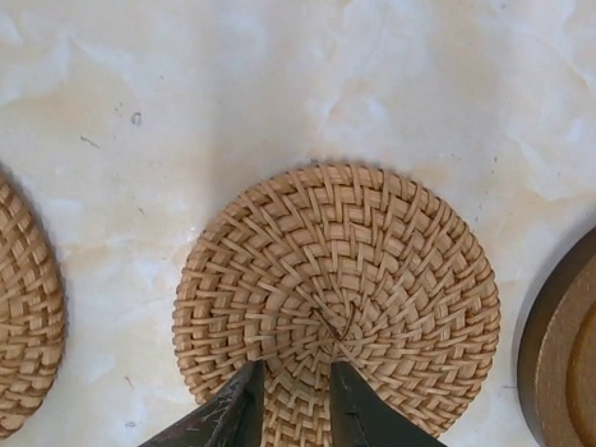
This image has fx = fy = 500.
Prompt: does the woven coaster at (335, 280) fall within 5.5 cm of gripper tips
(Y/N)
Response: Y

